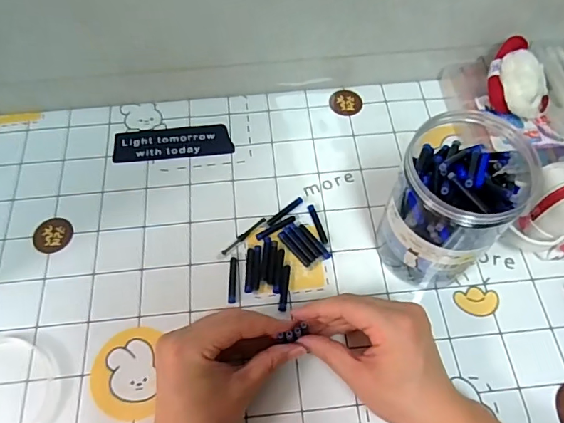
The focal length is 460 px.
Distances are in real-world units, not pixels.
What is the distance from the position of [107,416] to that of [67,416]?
0.034 metres

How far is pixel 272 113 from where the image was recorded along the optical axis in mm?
568

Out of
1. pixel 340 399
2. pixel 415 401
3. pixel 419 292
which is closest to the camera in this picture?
pixel 415 401

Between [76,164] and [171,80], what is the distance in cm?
14.9

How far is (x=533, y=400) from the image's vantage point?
1.327 feet

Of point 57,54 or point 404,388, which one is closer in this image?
point 404,388

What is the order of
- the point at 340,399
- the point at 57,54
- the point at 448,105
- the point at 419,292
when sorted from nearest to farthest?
the point at 340,399 < the point at 419,292 < the point at 57,54 < the point at 448,105

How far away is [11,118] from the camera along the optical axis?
1.874 ft

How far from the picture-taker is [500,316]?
0.441 metres

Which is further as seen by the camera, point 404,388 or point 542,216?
point 542,216

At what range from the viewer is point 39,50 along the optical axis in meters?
0.514

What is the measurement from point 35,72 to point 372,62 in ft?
1.323

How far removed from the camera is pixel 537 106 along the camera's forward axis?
493 mm

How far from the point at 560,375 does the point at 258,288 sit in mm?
287

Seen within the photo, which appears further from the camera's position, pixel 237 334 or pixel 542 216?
pixel 542 216

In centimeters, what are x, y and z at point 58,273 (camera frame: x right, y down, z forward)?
(-22.6, 6.3, 46.6)

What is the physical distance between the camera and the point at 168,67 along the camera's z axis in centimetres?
54.0

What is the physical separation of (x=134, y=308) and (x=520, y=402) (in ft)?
1.189

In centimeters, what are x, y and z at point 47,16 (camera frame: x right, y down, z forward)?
(-24.1, -20.1, 47.6)

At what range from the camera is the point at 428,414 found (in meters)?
0.341

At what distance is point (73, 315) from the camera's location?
17.50 inches

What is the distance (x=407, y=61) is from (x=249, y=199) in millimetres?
272

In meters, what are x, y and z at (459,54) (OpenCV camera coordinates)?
(0.216, -0.191, 0.558)
